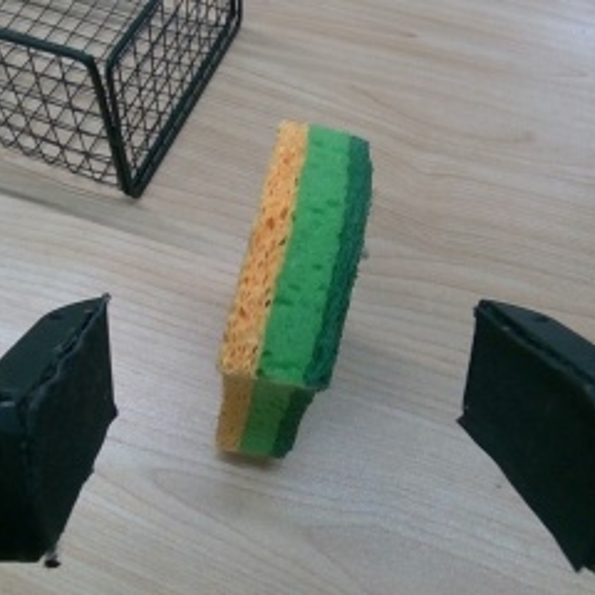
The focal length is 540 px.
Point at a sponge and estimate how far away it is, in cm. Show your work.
Position in the image: (301, 286)
Endpoints: (239, 281), (347, 308)
Apparent span = √((347 − 239)² + (308 − 281)²) = 111 px
True span ≈ 2.6 cm
Depth = focal length × true span ÷ apparent span = 540 × 2.6 ÷ 111 = 12.6 cm
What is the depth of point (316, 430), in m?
0.205
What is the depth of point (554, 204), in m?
0.258
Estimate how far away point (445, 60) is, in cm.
30.7
